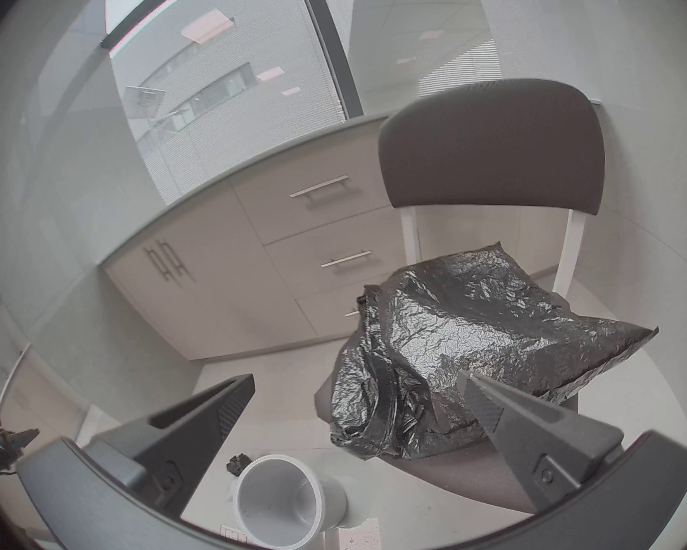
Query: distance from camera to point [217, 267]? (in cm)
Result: 65.8
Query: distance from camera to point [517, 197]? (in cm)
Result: 26.3
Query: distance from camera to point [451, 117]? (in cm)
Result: 26.0
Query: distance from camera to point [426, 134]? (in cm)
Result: 30.0
